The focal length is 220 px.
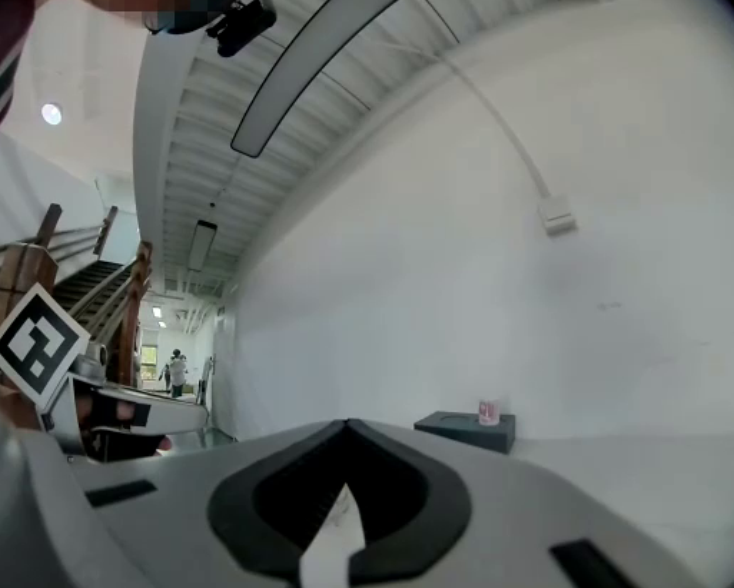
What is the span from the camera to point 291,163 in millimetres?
1650

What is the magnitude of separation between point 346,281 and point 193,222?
231.9cm

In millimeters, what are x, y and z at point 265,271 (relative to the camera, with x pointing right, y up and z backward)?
(-965, 231, -1930)

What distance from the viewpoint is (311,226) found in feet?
4.75

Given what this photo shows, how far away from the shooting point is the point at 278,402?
131.7 cm

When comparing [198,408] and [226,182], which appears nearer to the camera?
[198,408]

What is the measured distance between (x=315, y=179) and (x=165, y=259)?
9.841 feet

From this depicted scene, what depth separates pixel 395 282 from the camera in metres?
0.86

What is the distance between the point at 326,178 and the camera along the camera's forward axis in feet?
4.78

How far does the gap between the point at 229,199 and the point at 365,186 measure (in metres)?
1.62

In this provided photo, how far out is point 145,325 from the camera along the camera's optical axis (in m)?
3.24

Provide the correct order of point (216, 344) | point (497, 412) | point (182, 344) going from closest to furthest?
1. point (497, 412)
2. point (216, 344)
3. point (182, 344)

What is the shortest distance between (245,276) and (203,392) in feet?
7.16

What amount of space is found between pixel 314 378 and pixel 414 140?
131.3 centimetres

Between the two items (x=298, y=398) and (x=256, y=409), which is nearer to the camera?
(x=298, y=398)

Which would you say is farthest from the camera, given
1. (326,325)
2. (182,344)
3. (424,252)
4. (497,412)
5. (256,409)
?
(182,344)

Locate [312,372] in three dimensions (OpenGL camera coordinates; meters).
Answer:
(-0.295, -0.432, -1.111)

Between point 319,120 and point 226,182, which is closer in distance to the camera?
point 319,120

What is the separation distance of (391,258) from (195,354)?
4.90 meters

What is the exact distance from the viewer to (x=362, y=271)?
1.00m

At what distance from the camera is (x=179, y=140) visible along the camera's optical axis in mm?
1154

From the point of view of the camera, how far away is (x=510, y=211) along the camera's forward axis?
605 mm

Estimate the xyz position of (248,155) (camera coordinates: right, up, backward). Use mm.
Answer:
(-723, 895, -1132)
